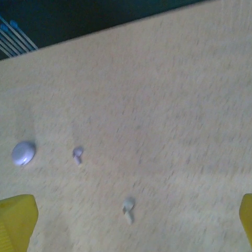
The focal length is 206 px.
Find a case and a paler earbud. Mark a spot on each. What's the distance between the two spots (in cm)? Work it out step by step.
Case: at (23, 153), depth: about 40.2 cm
Paler earbud: at (128, 206), depth: about 29.9 cm
Gap across the image: about 22.1 cm
Depth gap = 40.2 - 29.9 = 10.3 cm
Distance = sqrt(gap across the image^2 + depth gap^2) = sqrt(22.1^2 + 10.3^2) = 24.4 cm
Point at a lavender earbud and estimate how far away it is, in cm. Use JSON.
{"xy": [78, 153], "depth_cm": 37.7}
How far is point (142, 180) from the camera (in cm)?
30.9
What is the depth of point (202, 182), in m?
0.277
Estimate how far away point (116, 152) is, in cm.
34.8
